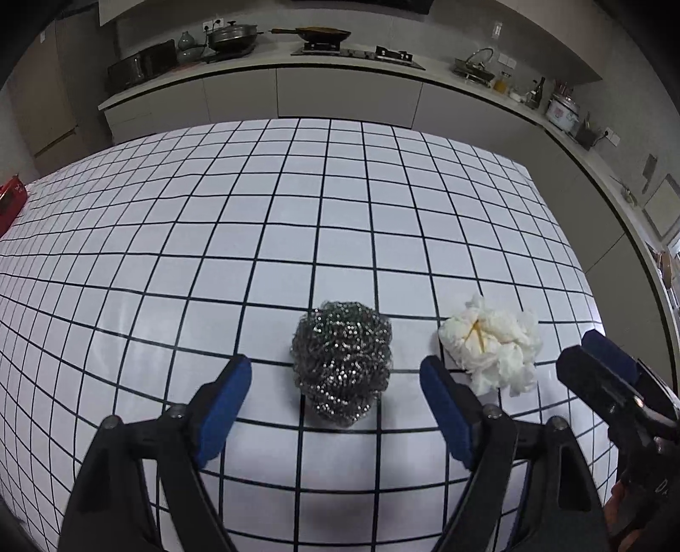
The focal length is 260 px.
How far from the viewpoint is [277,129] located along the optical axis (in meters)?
0.303

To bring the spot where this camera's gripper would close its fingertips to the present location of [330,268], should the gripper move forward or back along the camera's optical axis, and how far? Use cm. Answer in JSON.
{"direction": "forward", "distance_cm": 5.9}

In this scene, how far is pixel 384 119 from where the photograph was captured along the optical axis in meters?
1.219

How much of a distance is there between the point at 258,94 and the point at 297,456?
1.566 meters

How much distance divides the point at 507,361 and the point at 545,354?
9.3 cm

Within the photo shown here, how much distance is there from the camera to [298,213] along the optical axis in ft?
0.713

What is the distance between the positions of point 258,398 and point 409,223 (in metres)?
0.186

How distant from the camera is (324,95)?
1.104 metres

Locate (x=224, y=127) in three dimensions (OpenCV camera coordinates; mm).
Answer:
(-161, -243, 309)

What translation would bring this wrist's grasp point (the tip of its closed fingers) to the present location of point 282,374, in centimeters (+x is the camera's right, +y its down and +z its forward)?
(-3.0, 1.6, 1.8)

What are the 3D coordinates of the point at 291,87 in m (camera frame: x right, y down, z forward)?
(-0.216, -1.078, 1.061)

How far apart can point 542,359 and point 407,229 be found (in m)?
0.168

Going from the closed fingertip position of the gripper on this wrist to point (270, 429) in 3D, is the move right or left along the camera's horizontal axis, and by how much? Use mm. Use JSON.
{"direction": "left", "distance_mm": 35}

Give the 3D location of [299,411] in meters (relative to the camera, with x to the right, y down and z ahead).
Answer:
(-0.019, 0.071, 0.138)

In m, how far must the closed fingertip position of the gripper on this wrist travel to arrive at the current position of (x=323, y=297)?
0.055

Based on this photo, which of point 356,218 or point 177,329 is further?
point 356,218

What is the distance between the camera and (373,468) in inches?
4.80

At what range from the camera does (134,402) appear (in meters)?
0.125

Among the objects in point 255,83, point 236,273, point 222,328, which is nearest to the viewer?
point 222,328

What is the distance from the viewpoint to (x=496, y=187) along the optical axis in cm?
27.6

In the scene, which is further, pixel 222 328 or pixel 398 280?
pixel 398 280

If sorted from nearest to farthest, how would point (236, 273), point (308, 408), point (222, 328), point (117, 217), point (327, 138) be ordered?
1. point (308, 408)
2. point (222, 328)
3. point (236, 273)
4. point (117, 217)
5. point (327, 138)

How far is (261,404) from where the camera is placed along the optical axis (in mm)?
138

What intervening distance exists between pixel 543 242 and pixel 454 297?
0.590 feet

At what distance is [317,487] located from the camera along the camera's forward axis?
0.115m

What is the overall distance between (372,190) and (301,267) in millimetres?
115

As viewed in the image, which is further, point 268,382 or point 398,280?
point 398,280
